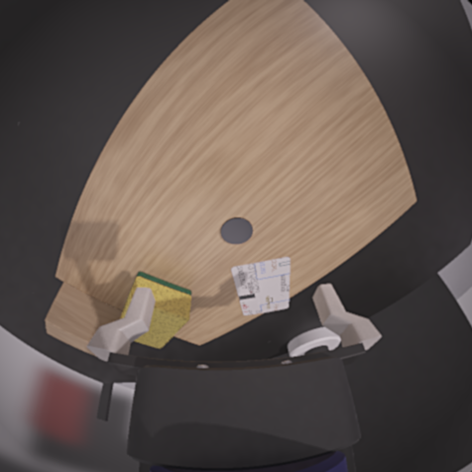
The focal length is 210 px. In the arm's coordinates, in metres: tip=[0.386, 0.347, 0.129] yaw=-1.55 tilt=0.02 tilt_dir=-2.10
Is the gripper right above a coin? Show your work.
Coin: pixel (236, 230)
Where the gripper would land: (231, 237)
Gap right in the image ≈ 0.003 m
Gap up in the image ≈ 0.006 m
Image right, in the arm's axes = (cos(yaw), sin(yaw)) = (cos(-1.55), sin(-1.55)) = (0.021, -1.000)
Image up, in the arm's axes = (-sin(yaw), cos(yaw)) = (1.000, 0.021)
Move = gap right × image right + gap up × image up = 0.003 × (0.021, -1.000) + 0.006 × (1.000, 0.021) = (0.006, -0.003) m
New position = tip + move = (0.386, 0.347) + (0.006, -0.003) = (0.392, 0.344) m
Distance to move = √(0.006² + (-0.003)²) = 0.007 m
Lined up (within 0.02 m)? 0.007 < 0.02, so yes
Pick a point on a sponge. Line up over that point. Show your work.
Sponge: pixel (165, 308)
Where the gripper would land: (231, 237)
Gap right in the image ≈ -0.057 m
Gap up in the image ≈ -0.056 m
Image right, in the arm's axes = (cos(yaw), sin(yaw)) = (cos(-1.55), sin(-1.55)) = (0.021, -1.000)
Image up, in the arm's axes = (-sin(yaw), cos(yaw)) = (1.000, 0.021)
Move = gap right × image right + gap up × image up = -0.057 × (0.021, -1.000) + (-0.056) × (1.000, 0.021) = (-0.057, 0.056) m
New position = tip + move = (0.386, 0.347) + (-0.057, 0.056) = (0.329, 0.403) m
Distance to move = √((-0.057)² + 0.056²) = 0.080 m
Already lined up (within 0.02 m)? 0.080 ≥ 0.02, so no
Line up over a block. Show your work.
Block: pixel (78, 316)
Where the gripper would land: (231, 237)
Gap right in the image ≈ -0.168 m
Gap up in the image ≈ -0.086 m
Image right, in the arm's axes = (cos(yaw), sin(yaw)) = (cos(-1.55), sin(-1.55)) = (0.021, -1.000)
Image up, in the arm's axes = (-sin(yaw), cos(yaw)) = (1.000, 0.021)
Move = gap right × image right + gap up × image up = -0.168 × (0.021, -1.000) + (-0.086) × (1.000, 0.021) = (-0.090, 0.166) m
New position = tip + move = (0.386, 0.347) + (-0.090, 0.166) = (0.296, 0.513) m
Distance to move = √((-0.090)² + 0.166²) = 0.189 m
Already lined up (within 0.02 m)? 0.189 ≥ 0.02, so no
